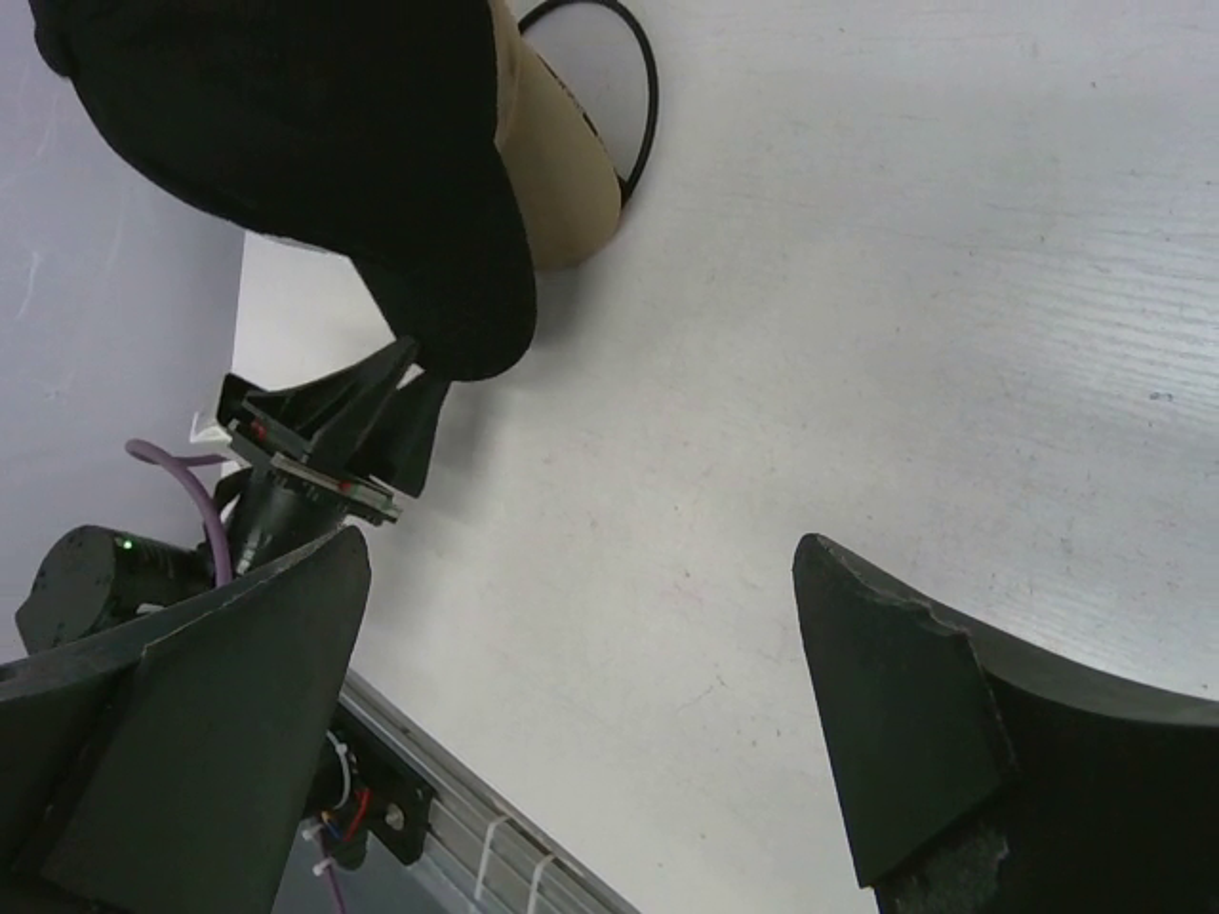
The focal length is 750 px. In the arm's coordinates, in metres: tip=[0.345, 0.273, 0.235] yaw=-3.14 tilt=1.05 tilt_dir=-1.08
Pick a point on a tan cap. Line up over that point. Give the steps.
Tan cap: at (555, 181)
Where the gripper would land: (918, 503)
Gap right in the image ≈ -0.147 m
Gap up in the image ≈ 0.149 m
Image right, in the arm's axes = (cos(yaw), sin(yaw)) = (cos(-3.14), sin(-3.14)) = (-1.000, -0.002)
Image up, in the arm's axes = (-sin(yaw), cos(yaw)) = (0.002, -1.000)
Move = gap right * image right + gap up * image up = -0.147 * (-1.000, -0.002) + 0.149 * (0.002, -1.000) = (0.147, -0.149) m
New position = tip + move = (0.345, 0.273) + (0.147, -0.149) = (0.492, 0.124) m
Length of the move = sqrt(0.147^2 + (-0.149)^2) = 0.209 m
Lined up before moving (within 0.02 m)? 0.209 >= 0.02, so no
